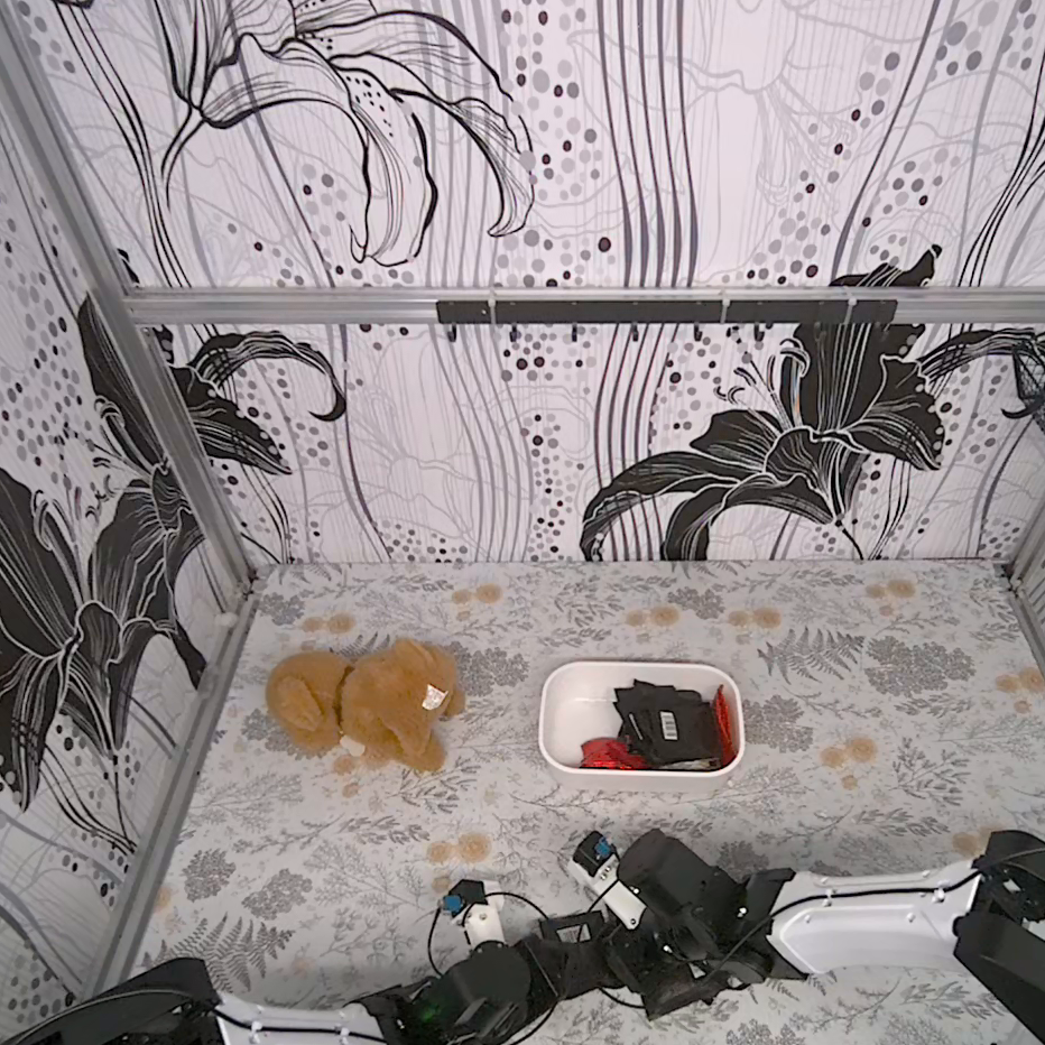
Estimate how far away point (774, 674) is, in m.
1.117
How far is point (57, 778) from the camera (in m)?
0.858
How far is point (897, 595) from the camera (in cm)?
120.9
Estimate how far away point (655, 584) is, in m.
1.225
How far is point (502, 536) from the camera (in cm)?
123.5
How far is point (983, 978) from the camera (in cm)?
47.7
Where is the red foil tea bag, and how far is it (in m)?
(595, 751), 1.002 m
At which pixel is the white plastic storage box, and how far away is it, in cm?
(575, 699), 106.7 cm
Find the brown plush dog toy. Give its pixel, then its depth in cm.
(396, 703), 94.3 cm
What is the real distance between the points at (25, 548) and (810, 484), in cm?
95.1
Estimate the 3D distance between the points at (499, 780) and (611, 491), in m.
0.447
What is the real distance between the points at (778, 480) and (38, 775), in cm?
96.2
